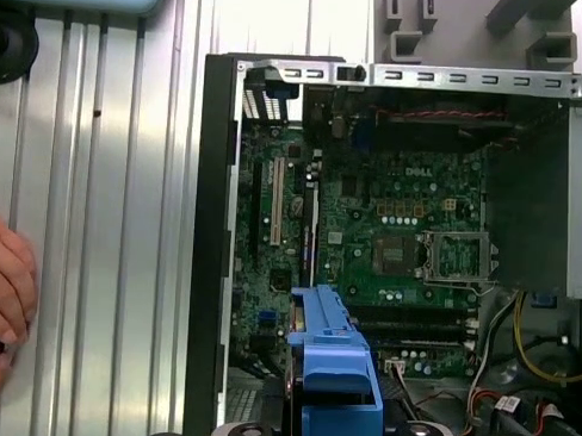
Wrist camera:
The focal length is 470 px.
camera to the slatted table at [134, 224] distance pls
It's 495 mm away.
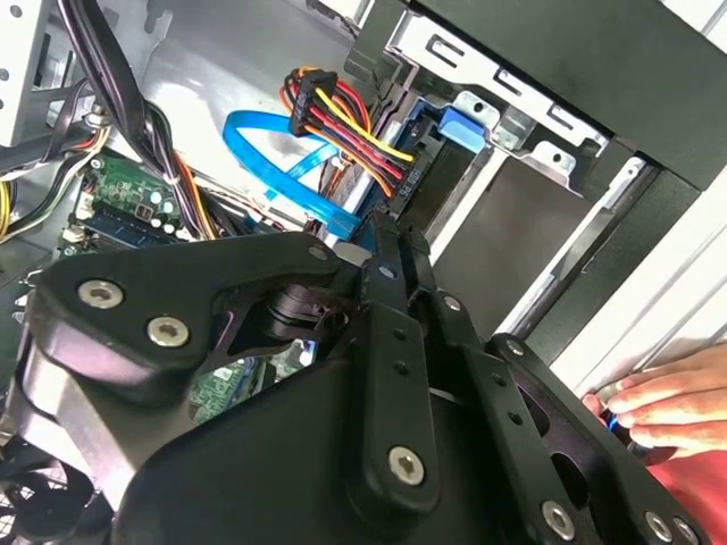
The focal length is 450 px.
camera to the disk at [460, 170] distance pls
It's 172 mm away.
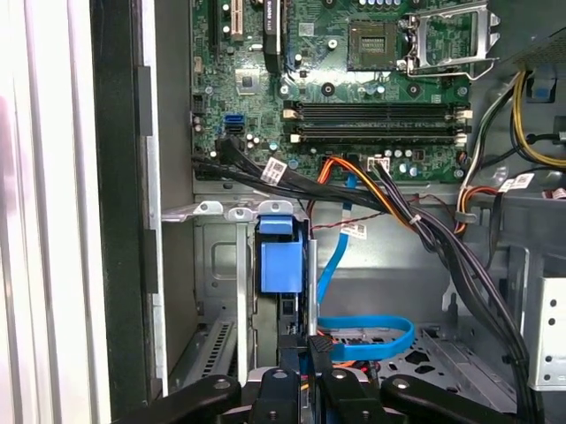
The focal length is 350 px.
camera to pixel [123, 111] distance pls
It's 158 mm away.
